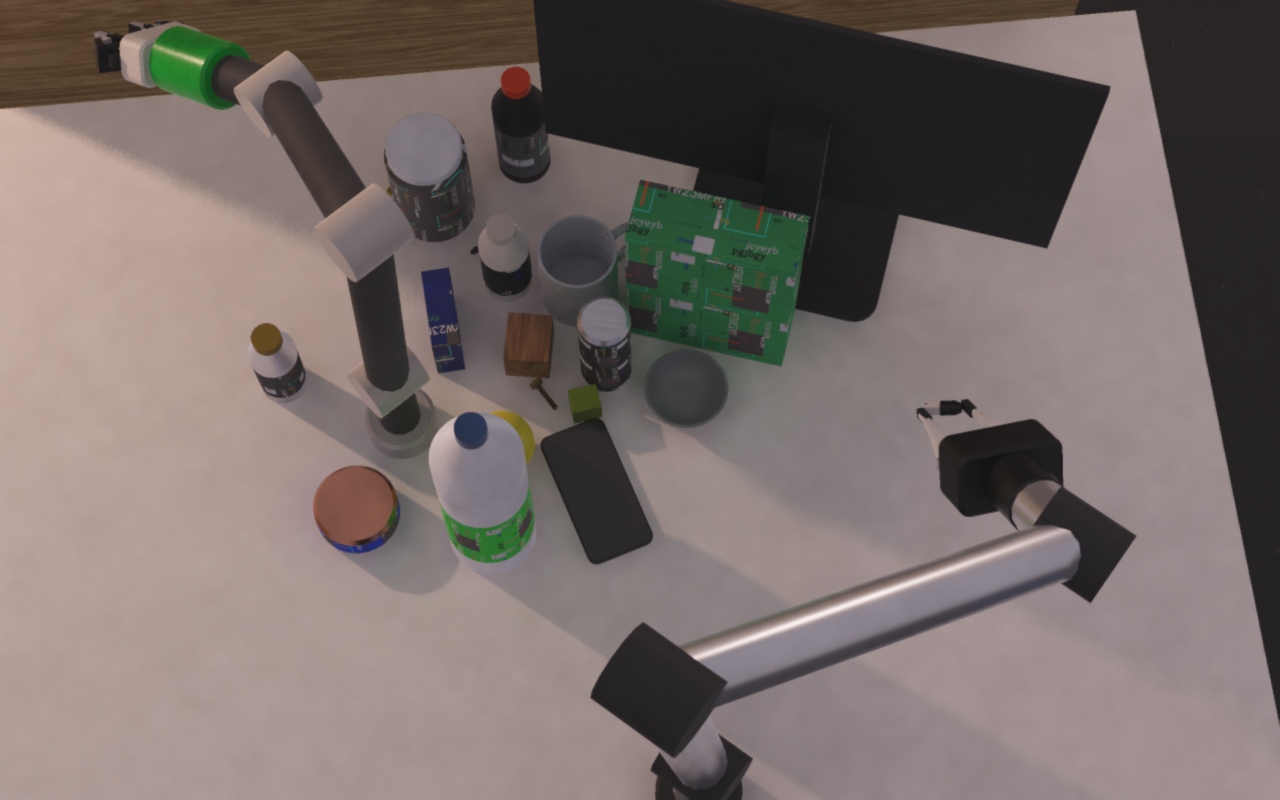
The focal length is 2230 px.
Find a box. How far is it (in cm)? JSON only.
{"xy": [443, 320], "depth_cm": 227.5}
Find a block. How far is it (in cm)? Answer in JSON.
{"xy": [528, 345], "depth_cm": 229.2}
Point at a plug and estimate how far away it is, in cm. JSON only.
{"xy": [943, 407], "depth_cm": 199.8}
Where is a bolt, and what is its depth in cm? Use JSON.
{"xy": [538, 386], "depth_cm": 231.6}
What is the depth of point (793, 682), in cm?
221.3
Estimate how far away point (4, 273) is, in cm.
237.3
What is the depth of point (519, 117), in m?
2.281
